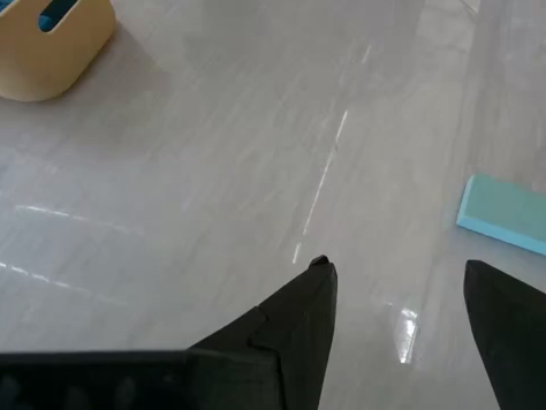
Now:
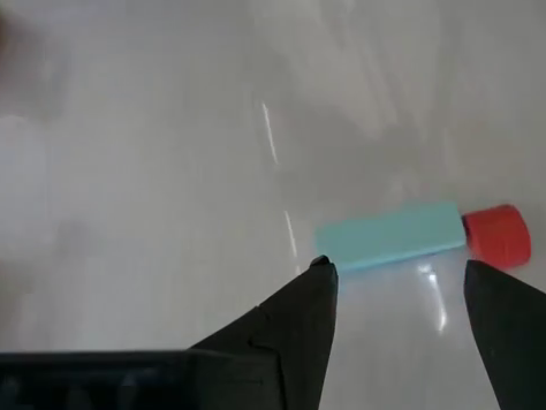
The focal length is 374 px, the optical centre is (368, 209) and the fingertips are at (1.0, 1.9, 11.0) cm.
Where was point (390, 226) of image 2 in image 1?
out of view
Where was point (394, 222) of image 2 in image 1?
out of view
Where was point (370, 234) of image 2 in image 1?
[525, 209]
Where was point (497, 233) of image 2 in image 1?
out of view
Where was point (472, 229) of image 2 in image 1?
out of view
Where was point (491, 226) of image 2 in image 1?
out of view
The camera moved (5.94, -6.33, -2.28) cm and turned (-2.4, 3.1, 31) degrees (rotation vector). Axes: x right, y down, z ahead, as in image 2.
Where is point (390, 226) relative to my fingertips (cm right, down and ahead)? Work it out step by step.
In image 1: out of view, so can't triangulate
Estimated depth ~ 22.6 cm
Right of the camera = (x - centre x) * depth / focal length = (390 - 368) * 22.6 / 374 = 1.3 cm
Down from the camera = (y - centre y) * depth / focal length = (226 - 209) * 22.6 / 374 = 1.0 cm
Offset = (right, down, depth) - fingertips = (1.3, 1.0, 22.6) - (1.0, 1.9, 11.0) = (0.3, -0.9, 11.6) cm
Would the fingertips close on that exact spot? no
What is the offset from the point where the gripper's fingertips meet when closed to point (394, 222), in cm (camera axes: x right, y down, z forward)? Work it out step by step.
In image 1: out of view, so can't triangulate
Estimated depth ~ 22.7 cm
Right of the camera = (x - centre x) * depth / focal length = (394 - 368) * 22.7 / 374 = 1.6 cm
Down from the camera = (y - centre y) * depth / focal length = (222 - 209) * 22.7 / 374 = 0.8 cm
Offset = (right, down, depth) - fingertips = (1.6, 0.8, 22.7) - (1.0, 1.9, 11.0) = (0.6, -1.1, 11.7) cm
Would the fingertips close on that exact spot? no
